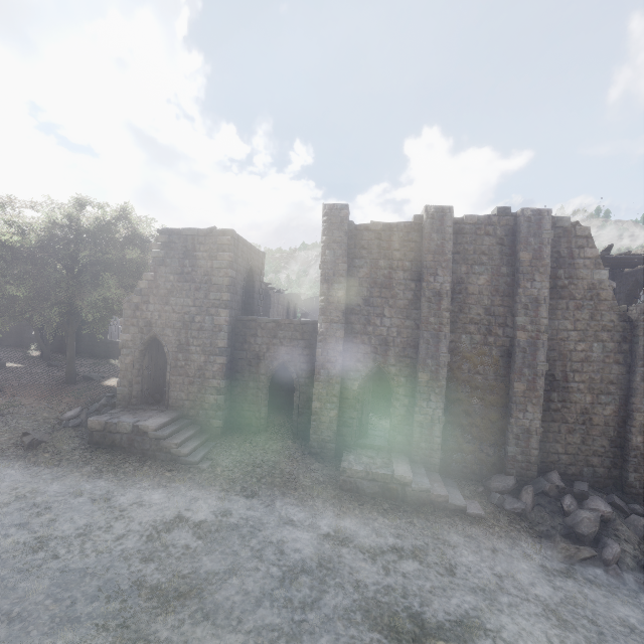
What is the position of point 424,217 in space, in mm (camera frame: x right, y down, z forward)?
(4914, -5011, 15492)

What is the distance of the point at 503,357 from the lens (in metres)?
15.2

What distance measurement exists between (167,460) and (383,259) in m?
14.0

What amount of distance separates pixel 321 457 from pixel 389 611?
288 inches

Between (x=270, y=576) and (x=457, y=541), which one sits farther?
(x=457, y=541)

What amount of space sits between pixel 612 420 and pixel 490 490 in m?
6.35

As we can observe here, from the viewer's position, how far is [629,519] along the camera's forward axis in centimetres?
1268

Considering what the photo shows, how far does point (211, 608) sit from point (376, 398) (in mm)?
16903

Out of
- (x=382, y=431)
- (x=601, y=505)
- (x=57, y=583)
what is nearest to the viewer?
(x=57, y=583)

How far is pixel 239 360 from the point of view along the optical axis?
706 inches

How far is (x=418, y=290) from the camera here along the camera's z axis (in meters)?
15.8

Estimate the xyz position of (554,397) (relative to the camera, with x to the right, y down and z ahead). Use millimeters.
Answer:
(10789, 3519, 14914)

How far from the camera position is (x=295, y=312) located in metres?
46.2

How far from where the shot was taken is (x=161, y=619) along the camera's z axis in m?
8.35

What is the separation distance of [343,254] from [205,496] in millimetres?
12271

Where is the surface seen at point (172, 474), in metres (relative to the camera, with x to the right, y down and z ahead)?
(-6.46, 6.59, 13.93)

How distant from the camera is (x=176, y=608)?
28.5 ft

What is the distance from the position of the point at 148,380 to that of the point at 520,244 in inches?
799

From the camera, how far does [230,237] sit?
16859mm

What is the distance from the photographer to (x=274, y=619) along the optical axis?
341 inches

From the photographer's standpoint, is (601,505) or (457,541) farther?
(601,505)

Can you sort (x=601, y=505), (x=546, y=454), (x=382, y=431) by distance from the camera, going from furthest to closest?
(x=382, y=431), (x=546, y=454), (x=601, y=505)
